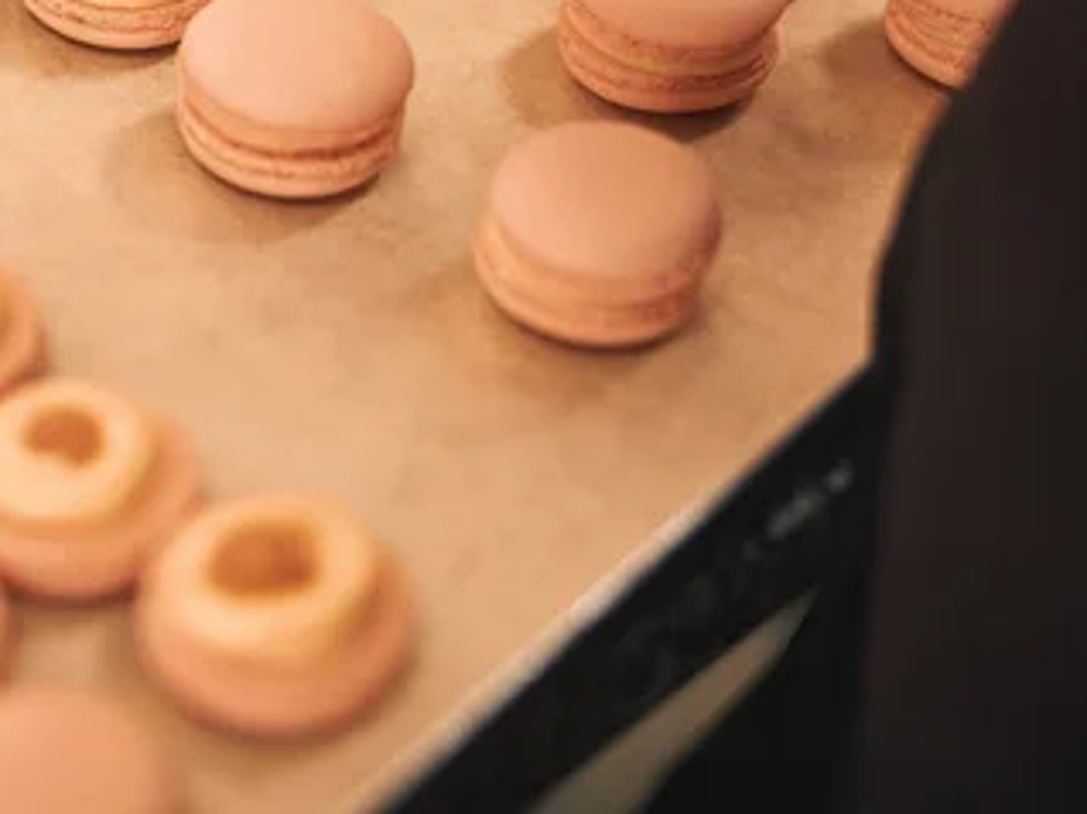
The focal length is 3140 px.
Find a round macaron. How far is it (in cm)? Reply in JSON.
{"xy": [275, 617], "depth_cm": 50.3}
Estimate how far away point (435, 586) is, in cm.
52.6
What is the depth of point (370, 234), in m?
0.59
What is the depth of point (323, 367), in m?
0.56
